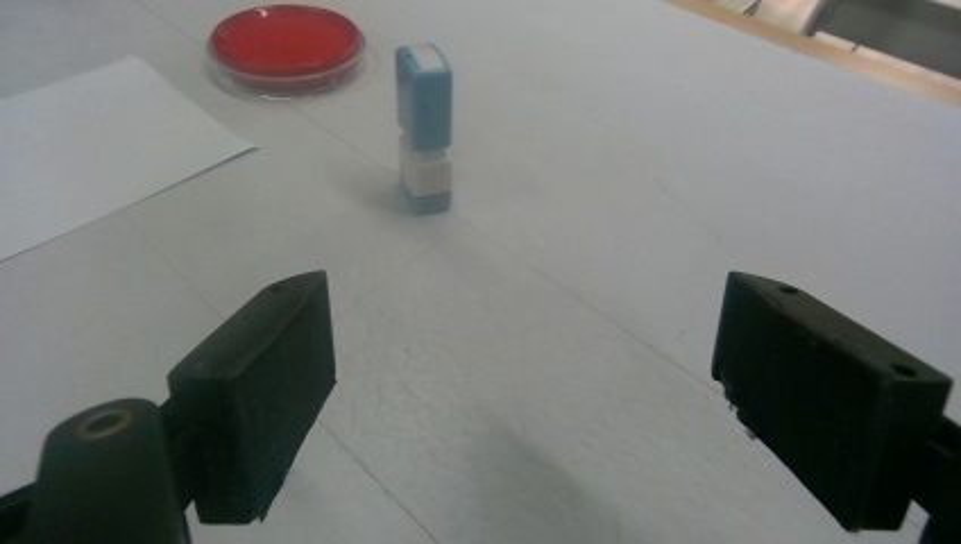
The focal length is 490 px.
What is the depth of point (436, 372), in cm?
15.6
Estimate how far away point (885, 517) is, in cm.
6.6
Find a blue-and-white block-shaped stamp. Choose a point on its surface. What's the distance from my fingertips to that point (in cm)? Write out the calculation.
Where the fingertips would meet: pixel (518, 309), depth ≈ 11.2 cm
Blue-and-white block-shaped stamp: pixel (424, 75), depth ≈ 15.8 cm
Forward = object depth - fingertip depth = 15.8 - 11.2 = 4.6 cm
Right of the fingertips ≈ -2.6 cm
Down from the fingertips ≈ -7.2 cm
Straight-line distance = √(forward² + right² + down²) = √(4.6² + (-2.6)² + (-7.2)²) = 8.9 cm
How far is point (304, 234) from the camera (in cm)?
18.9
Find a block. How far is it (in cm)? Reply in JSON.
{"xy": [424, 166], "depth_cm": 18.3}
